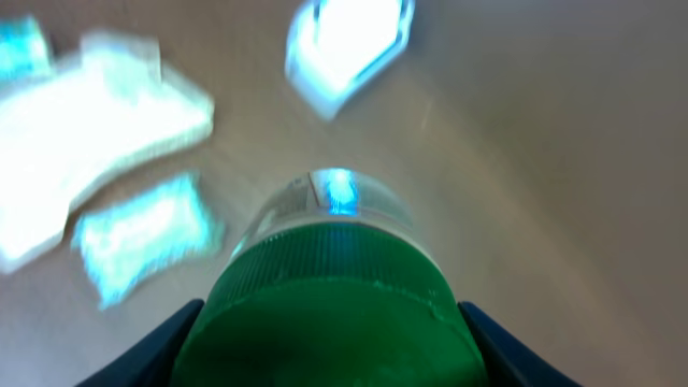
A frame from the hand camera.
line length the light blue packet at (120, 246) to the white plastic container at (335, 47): 29.1 cm
